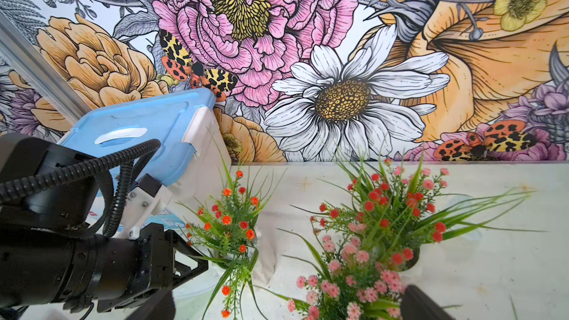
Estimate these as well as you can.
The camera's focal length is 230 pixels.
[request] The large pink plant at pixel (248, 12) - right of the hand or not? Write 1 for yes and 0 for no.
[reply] 0
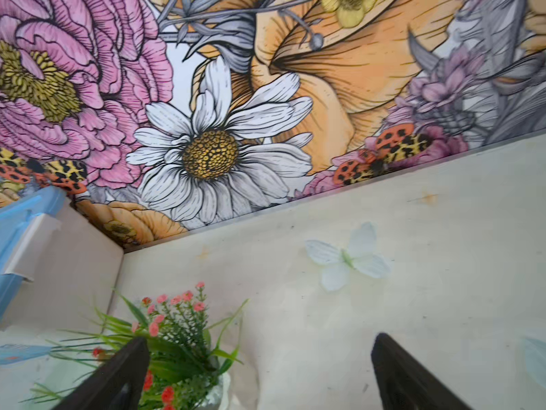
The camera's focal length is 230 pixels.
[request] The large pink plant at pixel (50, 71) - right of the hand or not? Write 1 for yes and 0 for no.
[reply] 0
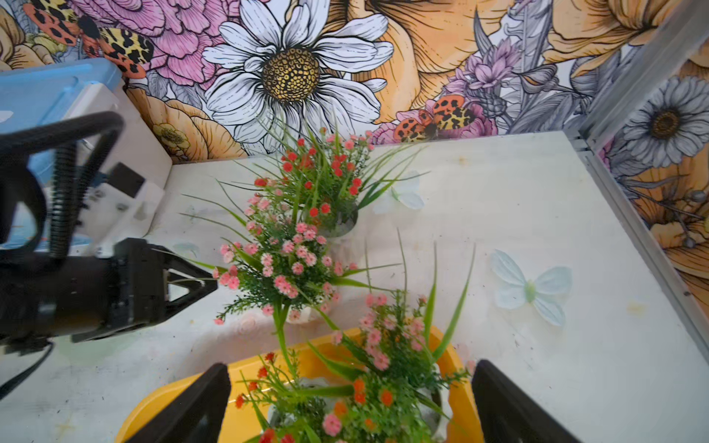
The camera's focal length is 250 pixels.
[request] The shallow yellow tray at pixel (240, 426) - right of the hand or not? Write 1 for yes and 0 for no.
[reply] 0
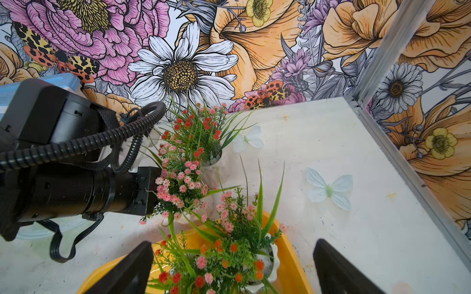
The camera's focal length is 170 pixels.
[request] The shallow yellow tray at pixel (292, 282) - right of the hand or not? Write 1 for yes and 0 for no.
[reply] 1
